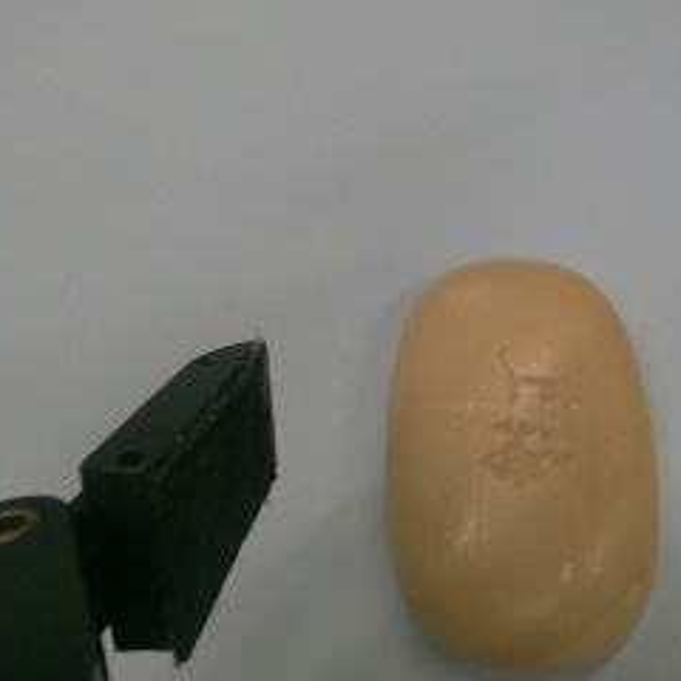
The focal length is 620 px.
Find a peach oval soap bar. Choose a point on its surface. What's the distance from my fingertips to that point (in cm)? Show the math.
Where the fingertips would meet: at (486, 381), depth ≈ 11.4 cm
Peach oval soap bar: at (520, 458), depth ≈ 12.6 cm
Forward = object depth − fingertip depth = 12.6 − 11.4 = 1.2 cm
Right of the fingertips ≈ 0.8 cm
Down from the fingertips ≈ 1.6 cm
Distance = √(forward² + right² + down²) = √(1.2² + 0.8² + 1.6²) = 2.2 cm
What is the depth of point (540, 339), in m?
0.139
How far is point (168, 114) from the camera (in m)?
0.207
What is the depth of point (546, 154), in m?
0.195
